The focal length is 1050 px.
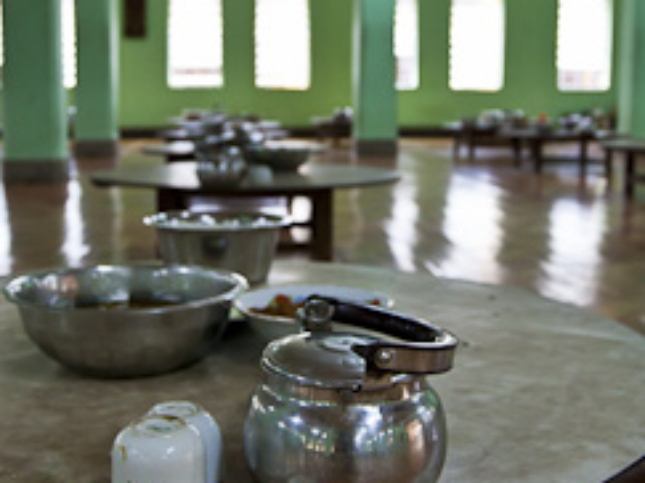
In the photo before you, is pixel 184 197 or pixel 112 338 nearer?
pixel 112 338

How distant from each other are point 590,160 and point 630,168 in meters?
4.17

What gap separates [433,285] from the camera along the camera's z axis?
1911 millimetres

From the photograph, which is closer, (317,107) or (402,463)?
(402,463)

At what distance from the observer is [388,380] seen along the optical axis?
93 cm

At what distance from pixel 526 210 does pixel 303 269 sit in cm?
500

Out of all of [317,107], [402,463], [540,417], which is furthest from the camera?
[317,107]

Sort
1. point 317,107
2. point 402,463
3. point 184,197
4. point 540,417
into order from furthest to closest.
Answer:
point 317,107 → point 184,197 → point 540,417 → point 402,463

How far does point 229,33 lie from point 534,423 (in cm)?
1592

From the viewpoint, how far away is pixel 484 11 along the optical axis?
17.4 metres

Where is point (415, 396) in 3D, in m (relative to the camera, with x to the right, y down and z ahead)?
(0.08, 0.14, 0.95)

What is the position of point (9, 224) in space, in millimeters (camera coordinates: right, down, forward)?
(-1787, -99, 5828)

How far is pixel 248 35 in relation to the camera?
54.7 feet

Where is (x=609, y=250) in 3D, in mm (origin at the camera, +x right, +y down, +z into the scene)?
(1328, 49, 5151)

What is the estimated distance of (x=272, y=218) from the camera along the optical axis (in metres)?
1.91

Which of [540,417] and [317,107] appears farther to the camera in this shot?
[317,107]

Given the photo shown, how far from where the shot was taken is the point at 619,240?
5538 mm

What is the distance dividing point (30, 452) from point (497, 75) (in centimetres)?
1693

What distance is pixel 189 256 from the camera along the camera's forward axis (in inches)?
70.2

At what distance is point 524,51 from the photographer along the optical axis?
17.4m

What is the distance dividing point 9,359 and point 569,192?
281 inches

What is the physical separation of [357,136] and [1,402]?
11208 millimetres

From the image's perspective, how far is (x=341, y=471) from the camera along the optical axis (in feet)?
2.96
